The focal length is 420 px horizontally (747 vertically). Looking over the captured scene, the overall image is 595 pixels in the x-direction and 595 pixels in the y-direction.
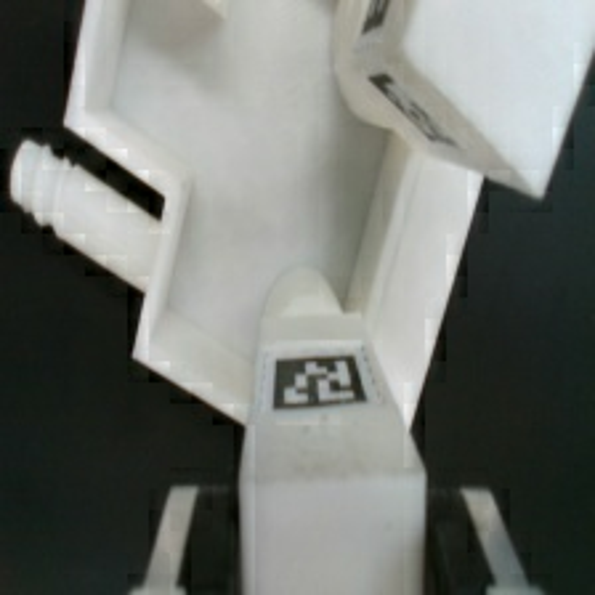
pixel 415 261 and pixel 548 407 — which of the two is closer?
pixel 415 261

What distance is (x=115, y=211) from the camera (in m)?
0.136

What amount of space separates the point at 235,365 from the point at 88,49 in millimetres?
74

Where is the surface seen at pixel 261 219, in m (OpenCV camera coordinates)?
(-0.015, -0.015, 0.156)

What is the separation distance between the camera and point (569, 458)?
18.7cm

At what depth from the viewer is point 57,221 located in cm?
13.3

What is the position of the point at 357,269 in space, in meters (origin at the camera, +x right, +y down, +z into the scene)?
(0.021, -0.005, 0.159)

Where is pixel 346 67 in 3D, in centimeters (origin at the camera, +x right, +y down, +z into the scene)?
(1.4, -3.8, 12.7)

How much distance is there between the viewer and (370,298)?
0.138 metres

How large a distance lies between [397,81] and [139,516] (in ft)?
0.460

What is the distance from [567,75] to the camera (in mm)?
72

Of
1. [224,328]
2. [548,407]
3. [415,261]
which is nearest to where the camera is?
[415,261]

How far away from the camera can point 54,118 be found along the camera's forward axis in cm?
14.5

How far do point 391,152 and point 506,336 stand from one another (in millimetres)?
71

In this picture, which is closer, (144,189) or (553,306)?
(144,189)

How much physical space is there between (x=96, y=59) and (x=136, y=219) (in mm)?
30

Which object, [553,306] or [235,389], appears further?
[553,306]

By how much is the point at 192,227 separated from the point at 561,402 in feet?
0.527

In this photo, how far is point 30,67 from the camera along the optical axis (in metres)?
0.142

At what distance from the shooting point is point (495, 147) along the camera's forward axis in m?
0.072

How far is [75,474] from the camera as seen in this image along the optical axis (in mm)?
164

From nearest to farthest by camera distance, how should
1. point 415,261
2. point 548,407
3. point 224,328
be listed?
1. point 415,261
2. point 224,328
3. point 548,407

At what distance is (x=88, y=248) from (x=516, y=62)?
0.124m
